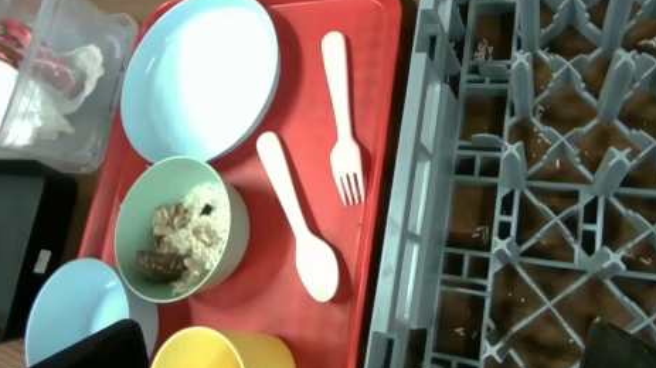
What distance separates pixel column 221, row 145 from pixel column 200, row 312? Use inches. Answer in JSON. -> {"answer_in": 6}
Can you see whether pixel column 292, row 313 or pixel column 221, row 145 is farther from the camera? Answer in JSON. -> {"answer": "pixel column 221, row 145"}
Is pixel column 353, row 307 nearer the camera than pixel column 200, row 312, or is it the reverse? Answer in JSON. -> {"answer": "pixel column 353, row 307"}
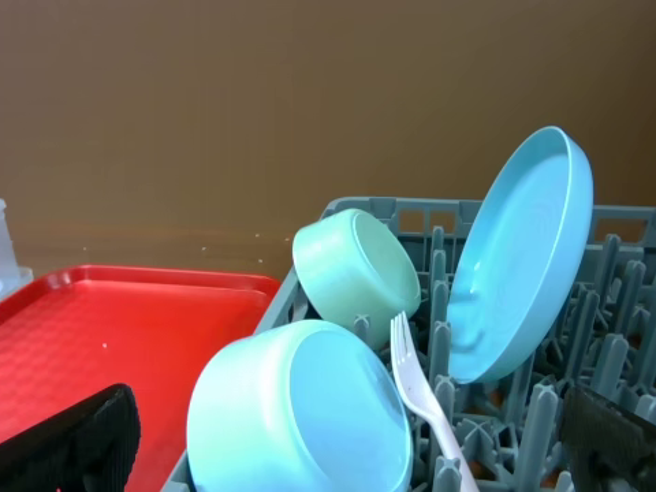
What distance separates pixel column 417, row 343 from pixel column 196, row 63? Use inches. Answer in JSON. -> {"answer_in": 18}
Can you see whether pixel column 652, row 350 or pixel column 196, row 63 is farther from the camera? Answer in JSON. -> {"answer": "pixel column 196, row 63"}
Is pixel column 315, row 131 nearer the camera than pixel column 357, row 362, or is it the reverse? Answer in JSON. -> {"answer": "pixel column 357, row 362"}
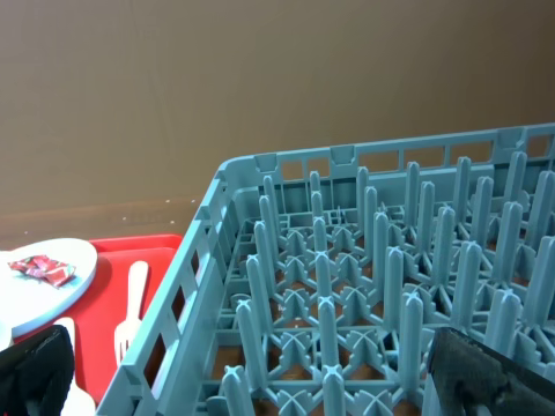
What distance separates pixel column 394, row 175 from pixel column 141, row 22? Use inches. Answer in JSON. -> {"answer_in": 16}
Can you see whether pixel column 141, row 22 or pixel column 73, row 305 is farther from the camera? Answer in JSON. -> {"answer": "pixel column 141, row 22"}
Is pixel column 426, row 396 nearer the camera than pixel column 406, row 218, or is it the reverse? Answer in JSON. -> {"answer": "pixel column 426, row 396"}
